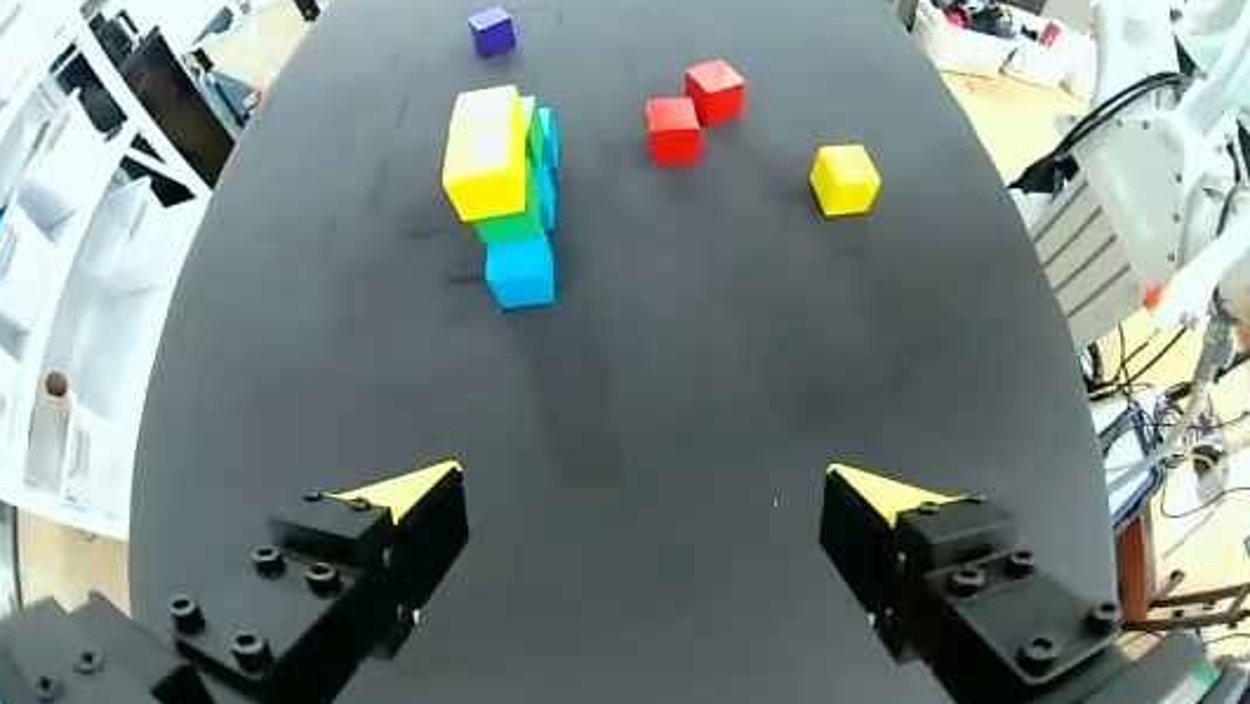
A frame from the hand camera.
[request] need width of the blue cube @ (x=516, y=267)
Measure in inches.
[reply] 1.4 inches
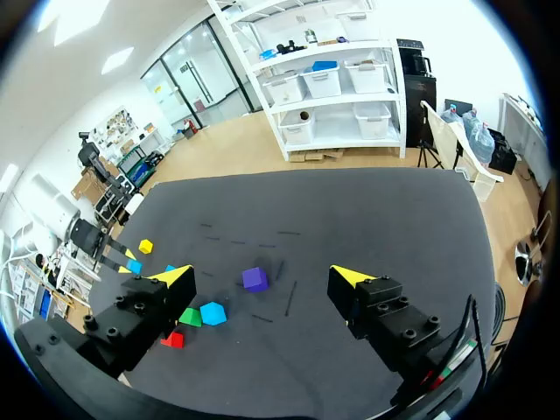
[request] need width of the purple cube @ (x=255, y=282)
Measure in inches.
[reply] 1.4 inches
